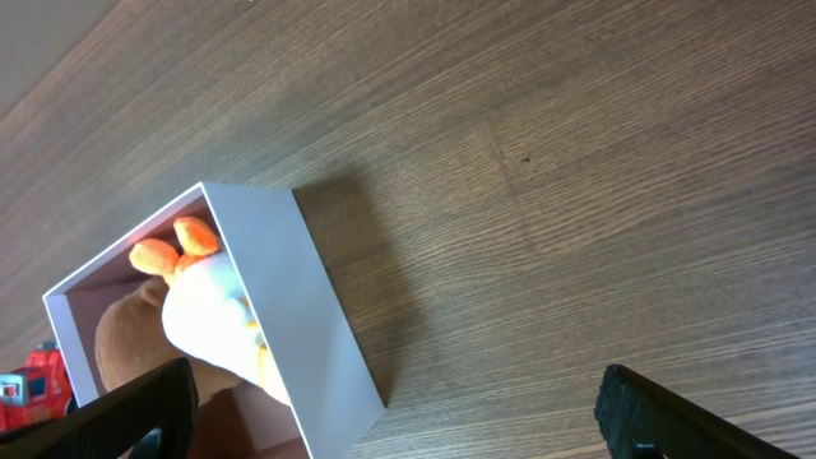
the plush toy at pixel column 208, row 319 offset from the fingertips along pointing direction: 16 cm.
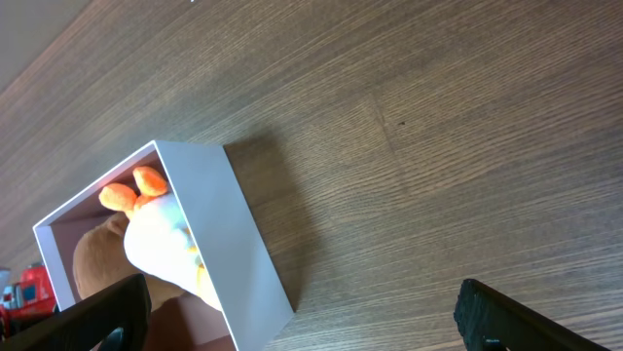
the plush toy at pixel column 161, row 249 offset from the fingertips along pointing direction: 16 cm.
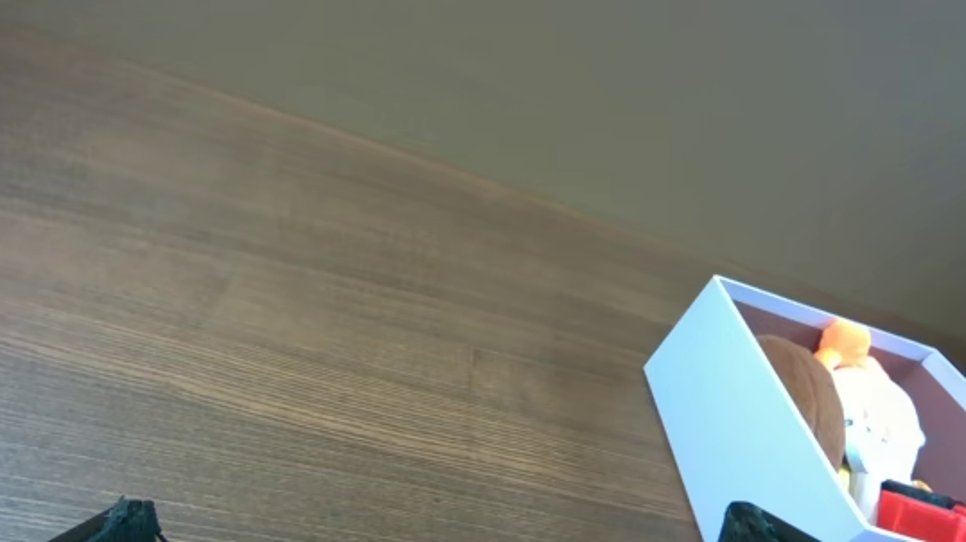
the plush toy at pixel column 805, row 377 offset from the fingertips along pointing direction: 21 cm.
